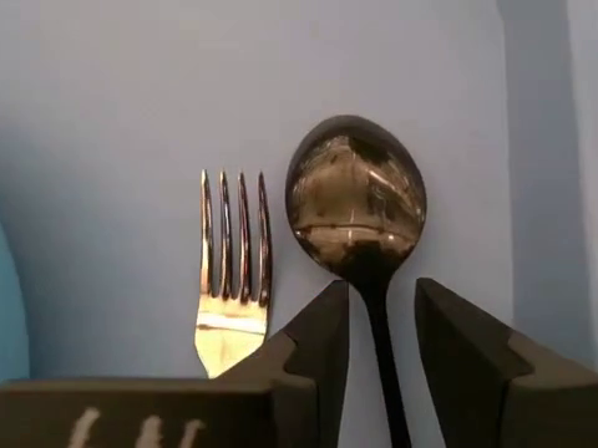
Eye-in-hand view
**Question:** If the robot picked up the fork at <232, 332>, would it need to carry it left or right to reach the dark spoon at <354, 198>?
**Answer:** right

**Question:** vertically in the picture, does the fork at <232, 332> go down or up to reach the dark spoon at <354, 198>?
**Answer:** up

